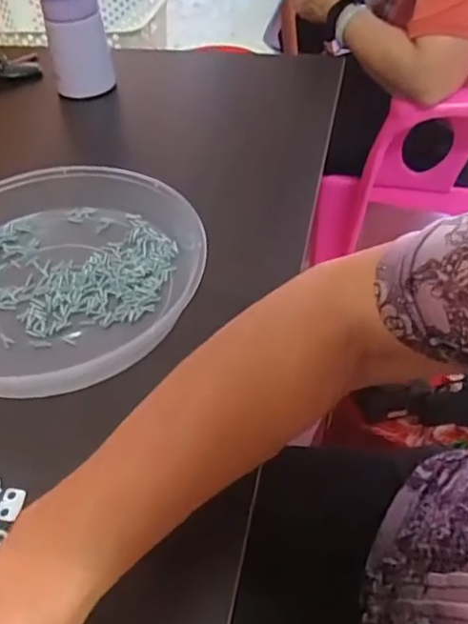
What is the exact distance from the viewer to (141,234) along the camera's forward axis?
500 mm

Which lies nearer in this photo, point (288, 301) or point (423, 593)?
point (288, 301)

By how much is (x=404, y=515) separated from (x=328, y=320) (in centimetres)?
24.8

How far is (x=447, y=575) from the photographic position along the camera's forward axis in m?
0.347

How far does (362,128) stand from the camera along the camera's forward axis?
105.7cm

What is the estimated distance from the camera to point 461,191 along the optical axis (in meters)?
1.138

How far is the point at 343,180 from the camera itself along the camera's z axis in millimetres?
1148

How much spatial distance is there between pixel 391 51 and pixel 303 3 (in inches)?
8.14

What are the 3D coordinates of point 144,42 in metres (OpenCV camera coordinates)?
(-0.139, -0.418, 0.896)

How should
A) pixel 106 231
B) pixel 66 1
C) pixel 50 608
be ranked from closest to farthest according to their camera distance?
1. pixel 50 608
2. pixel 106 231
3. pixel 66 1

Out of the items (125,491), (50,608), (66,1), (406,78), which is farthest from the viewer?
(406,78)

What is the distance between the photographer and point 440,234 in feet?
0.936

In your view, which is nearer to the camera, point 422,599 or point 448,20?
point 422,599

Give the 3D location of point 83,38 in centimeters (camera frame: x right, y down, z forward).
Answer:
(-17.6, -31.9, 66.9)

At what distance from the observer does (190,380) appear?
0.289m

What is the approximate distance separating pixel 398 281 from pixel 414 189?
905 millimetres

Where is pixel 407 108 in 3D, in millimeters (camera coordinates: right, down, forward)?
(269, -320, 946)

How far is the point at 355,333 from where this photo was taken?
30.0 centimetres

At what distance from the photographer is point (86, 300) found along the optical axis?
1.460ft

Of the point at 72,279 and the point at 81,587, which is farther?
the point at 72,279

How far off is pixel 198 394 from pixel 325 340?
0.068 m

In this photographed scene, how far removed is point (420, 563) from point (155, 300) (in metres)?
0.242

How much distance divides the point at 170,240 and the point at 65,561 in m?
0.300
